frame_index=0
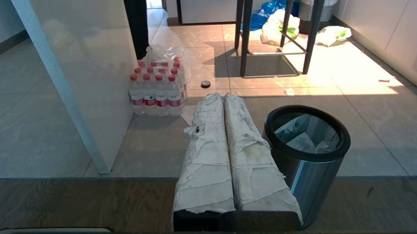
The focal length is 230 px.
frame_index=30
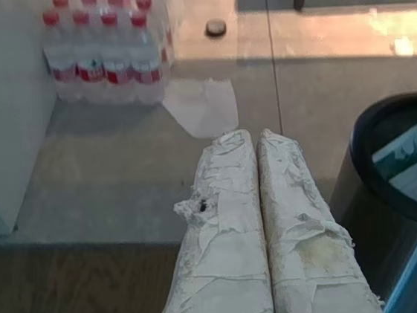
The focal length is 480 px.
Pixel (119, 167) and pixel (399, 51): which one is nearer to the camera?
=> Pixel (119, 167) is nearer.
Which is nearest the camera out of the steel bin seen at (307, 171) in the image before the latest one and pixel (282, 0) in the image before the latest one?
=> Going with the steel bin seen at (307, 171) in the image before the latest one.
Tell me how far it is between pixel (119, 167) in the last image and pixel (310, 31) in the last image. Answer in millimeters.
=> Approximately 669 mm.
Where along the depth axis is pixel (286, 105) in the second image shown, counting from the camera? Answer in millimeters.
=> That's 1118 mm.
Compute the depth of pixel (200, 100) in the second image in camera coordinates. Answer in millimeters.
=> The depth is 1140 mm.
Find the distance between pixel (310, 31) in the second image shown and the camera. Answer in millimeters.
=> Maybe 1322 mm.
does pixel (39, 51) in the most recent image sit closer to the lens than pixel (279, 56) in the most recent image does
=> yep
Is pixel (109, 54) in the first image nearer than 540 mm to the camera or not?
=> nope
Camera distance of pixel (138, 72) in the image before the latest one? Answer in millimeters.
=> That's 1147 mm.
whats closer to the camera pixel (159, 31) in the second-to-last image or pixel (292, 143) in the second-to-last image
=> Should be pixel (292, 143) in the second-to-last image.
